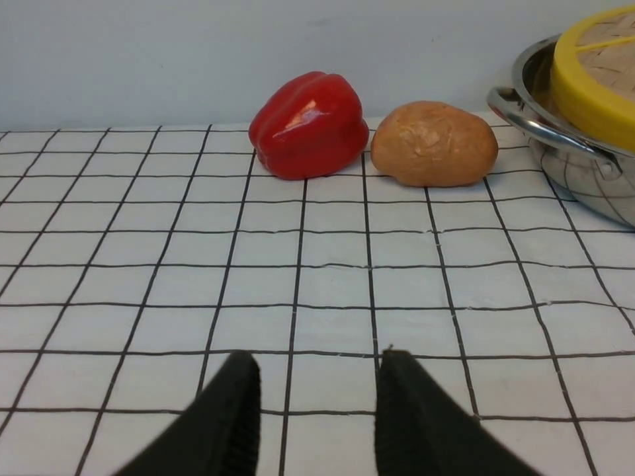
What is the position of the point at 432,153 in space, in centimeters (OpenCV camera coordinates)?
(8.3, -6.1, 43.1)

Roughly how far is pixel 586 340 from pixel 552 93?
19.6 cm

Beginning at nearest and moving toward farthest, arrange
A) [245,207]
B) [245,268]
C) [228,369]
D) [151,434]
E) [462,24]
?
[228,369]
[151,434]
[245,268]
[245,207]
[462,24]

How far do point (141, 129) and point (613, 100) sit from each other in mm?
391

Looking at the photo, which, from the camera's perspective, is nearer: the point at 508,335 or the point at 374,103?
the point at 508,335

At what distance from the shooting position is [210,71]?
54.1 cm

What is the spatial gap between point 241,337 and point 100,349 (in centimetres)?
7.9

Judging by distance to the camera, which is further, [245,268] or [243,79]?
[243,79]

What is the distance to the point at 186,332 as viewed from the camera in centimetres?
34.5

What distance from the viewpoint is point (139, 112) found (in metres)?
0.562

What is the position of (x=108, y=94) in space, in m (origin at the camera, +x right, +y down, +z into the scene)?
(-0.193, -0.133, 0.550)

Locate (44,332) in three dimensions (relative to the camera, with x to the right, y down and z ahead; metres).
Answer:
(-0.159, 0.055, 0.347)

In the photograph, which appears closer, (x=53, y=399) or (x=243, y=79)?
(x=53, y=399)

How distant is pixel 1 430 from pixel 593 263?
35.4cm

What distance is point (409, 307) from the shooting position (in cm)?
35.7

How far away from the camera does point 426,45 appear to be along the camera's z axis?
538 mm

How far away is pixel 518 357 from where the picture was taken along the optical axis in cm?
32.5

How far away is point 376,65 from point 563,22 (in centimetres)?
16.6

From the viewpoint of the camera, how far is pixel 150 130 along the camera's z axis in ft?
1.813

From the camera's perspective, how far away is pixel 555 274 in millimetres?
376

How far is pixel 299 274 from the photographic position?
0.383 meters

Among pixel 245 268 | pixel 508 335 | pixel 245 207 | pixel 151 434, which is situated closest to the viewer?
pixel 151 434

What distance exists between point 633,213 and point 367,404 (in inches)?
8.98
